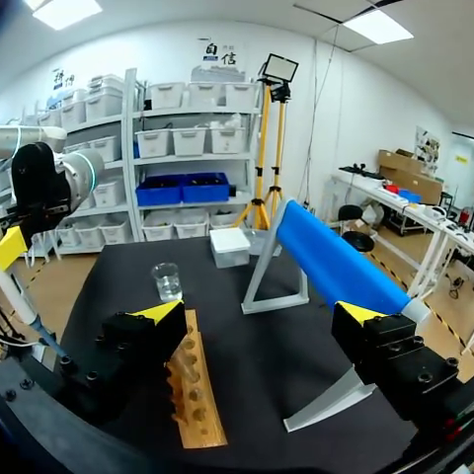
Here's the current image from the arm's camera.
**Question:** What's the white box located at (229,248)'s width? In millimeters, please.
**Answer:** About 111 mm.

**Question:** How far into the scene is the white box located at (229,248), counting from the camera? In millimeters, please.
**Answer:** About 591 mm.

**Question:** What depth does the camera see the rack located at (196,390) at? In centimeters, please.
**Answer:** About 20.8 cm.

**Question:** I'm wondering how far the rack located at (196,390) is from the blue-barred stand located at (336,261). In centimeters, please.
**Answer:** About 24.9 cm.

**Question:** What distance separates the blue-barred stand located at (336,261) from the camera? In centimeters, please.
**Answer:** About 22.5 cm.

